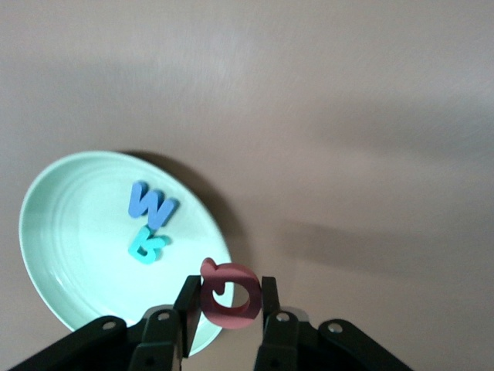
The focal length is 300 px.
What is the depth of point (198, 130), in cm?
23.0
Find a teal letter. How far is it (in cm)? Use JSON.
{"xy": [147, 249], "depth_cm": 25.9}
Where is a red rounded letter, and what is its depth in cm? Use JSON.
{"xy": [228, 317], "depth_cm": 15.2}
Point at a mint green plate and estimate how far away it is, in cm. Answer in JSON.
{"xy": [62, 255], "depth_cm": 28.3}
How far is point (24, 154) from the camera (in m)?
0.271
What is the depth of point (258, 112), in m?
0.217
